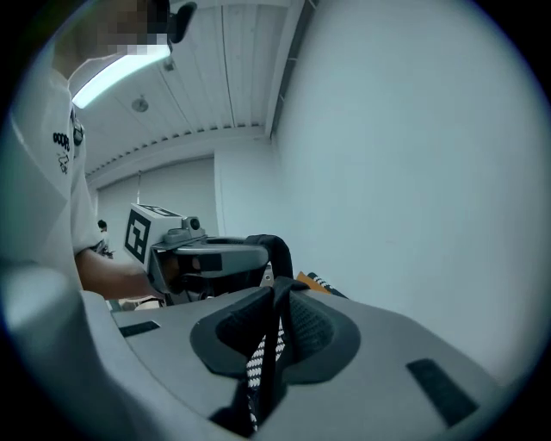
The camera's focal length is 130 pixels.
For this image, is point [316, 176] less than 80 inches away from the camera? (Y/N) Y
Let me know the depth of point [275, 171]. Roughly 237.8 centimeters.
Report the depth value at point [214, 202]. Estimated at 241.5 centimeters.
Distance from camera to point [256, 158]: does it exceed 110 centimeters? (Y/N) Y
